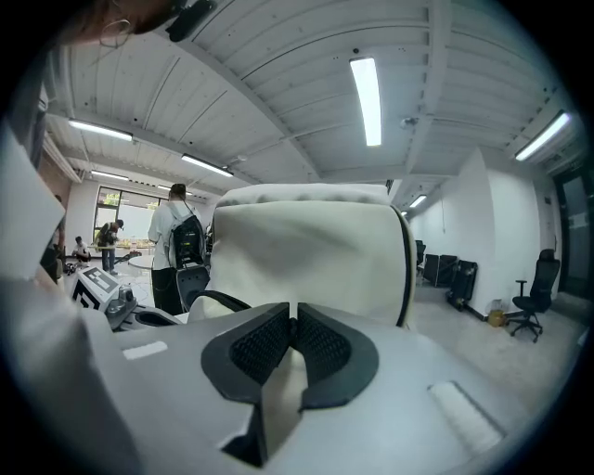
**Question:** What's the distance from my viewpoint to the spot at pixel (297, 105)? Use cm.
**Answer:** Maybe 147.0 centimeters.

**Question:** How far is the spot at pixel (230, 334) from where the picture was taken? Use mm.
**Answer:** Approximately 55 millimeters.

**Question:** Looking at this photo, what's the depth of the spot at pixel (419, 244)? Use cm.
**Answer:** Depth: 329.0 centimeters.

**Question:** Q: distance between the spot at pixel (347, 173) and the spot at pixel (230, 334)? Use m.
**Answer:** Straight line: 3.555 meters.

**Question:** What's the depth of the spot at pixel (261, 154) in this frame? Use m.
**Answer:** Looks like 2.658 meters.

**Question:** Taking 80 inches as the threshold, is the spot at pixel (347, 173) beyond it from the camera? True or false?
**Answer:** True.

